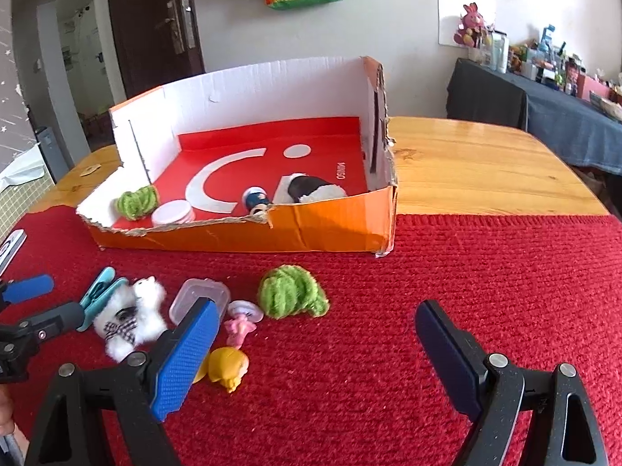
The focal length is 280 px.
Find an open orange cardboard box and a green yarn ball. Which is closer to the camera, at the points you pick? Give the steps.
Open orange cardboard box: at (318, 237), depth ~ 17.6 cm
Green yarn ball: at (291, 293), depth ~ 14.5 cm
Compare the depths: 14.5 < 17.6
Closer to the camera: green yarn ball
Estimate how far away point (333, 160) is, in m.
0.296
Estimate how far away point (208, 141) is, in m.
0.353
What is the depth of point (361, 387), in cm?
12.1
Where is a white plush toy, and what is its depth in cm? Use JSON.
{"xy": [132, 322], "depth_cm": 13.7}
